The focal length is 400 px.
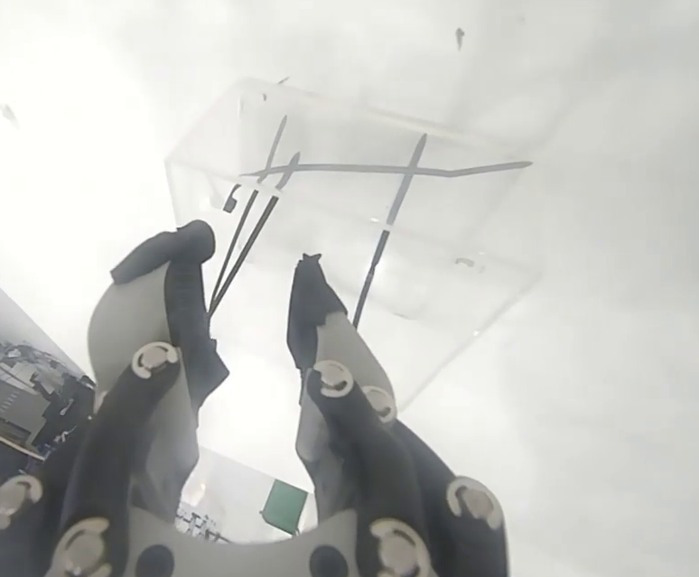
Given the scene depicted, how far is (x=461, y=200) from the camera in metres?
0.14

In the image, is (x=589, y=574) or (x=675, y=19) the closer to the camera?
(x=675, y=19)

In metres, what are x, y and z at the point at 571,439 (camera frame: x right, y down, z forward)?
(0.105, 0.076, 0.240)

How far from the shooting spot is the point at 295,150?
0.14m

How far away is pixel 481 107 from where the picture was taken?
0.12m

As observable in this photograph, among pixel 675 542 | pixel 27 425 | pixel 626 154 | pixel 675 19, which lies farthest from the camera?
pixel 27 425

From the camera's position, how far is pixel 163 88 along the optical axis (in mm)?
133

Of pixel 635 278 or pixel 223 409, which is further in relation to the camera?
pixel 223 409

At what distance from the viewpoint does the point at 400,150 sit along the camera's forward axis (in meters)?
0.13

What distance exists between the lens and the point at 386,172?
5.48 inches

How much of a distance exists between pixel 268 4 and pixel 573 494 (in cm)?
31.3

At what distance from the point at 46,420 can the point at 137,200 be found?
4266mm

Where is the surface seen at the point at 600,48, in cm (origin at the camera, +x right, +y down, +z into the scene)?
(5.2, -5.3, 10.5)

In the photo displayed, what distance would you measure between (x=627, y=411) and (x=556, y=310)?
2.72 inches

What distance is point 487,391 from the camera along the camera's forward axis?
22.8 cm

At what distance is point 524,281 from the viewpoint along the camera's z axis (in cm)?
16.2

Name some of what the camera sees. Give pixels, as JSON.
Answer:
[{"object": "clear plastic box", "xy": [489, 313]}]

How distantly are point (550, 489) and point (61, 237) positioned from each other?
356mm
